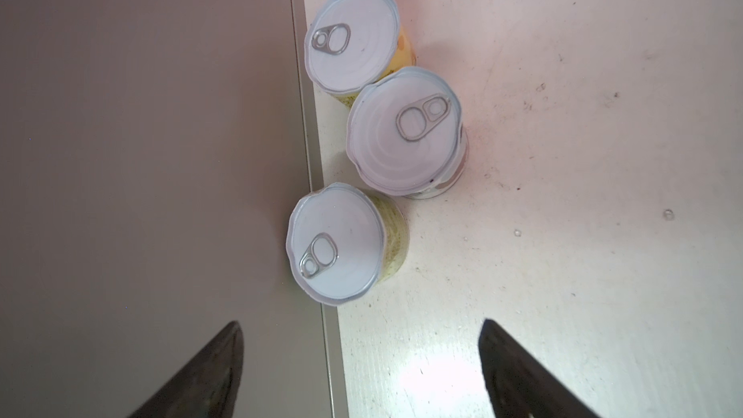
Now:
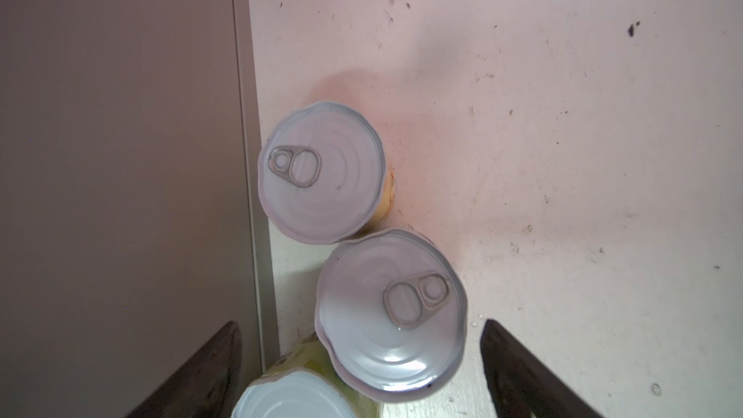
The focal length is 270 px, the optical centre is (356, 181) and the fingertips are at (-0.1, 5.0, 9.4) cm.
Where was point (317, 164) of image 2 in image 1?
[347, 35]
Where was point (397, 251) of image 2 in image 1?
[406, 83]
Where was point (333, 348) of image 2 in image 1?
[360, 166]
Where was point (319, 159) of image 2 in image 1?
[348, 30]
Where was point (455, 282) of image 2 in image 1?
[453, 101]
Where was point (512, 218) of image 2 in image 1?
[525, 80]
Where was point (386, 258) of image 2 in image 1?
[398, 91]
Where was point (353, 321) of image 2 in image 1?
[373, 143]
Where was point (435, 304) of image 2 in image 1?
[437, 119]
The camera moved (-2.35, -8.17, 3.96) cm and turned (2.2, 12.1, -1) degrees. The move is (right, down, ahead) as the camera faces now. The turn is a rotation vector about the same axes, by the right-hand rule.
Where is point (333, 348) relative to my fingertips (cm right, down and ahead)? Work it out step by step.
Same point in image 1: (360, 166)
Lens distortion: small
Without the rotation = (360, 166) rotated by (-2.2, -12.1, 1) degrees = (302, 176)
Shift in y = 176 - 348 = -172 px
Pixels from centre = 176 - 181 = -5 px
Depth = (focal length * move down - pixels from centre * move ahead) / shift = (270 * (-8.17) - (-5) * 3.96) / (-172) = (-2205.9 - (-19.8)) / (-172) = -2186.1 / (-172) = 12.7 cm
Right of the camera ≈ -1.1 cm
Down from the camera ≈ 7.4 cm
Offset = (right, down, depth) - fingertips = (-1.1, 7.4, 12.7) - (-0.1, 5.0, 9.4) = (-1.0, 2.4, 3.3) cm
If I closed now, would that point be between the fingertips? no
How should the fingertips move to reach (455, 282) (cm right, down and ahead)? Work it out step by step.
Same point in image 1: (453, 101)
Lens distortion: small
Without the rotation = (453, 101) rotated by (-2.2, -12.1, 1) degrees = (393, 117)
Shift in y = 117 - 282 = -165 px
Pixels from centre = 117 - 181 = -64 px
Depth = (focal length * move down - pixels from centre * move ahead) / shift = (270 * (-8.17) - (-64) * 3.96) / (-165) = (-2205.9 - (-253.44)) / (-165) = -1952.46 / (-165) = 11.8 cm
Right of the camera ≈ 4.4 cm
Down from the camera ≈ 4.2 cm
Offset = (right, down, depth) - fingertips = (4.4, 4.2, 11.8) - (-0.1, 5.0, 9.4) = (4.5, -0.8, 2.4) cm
If I closed now, would that point be between the fingertips? no
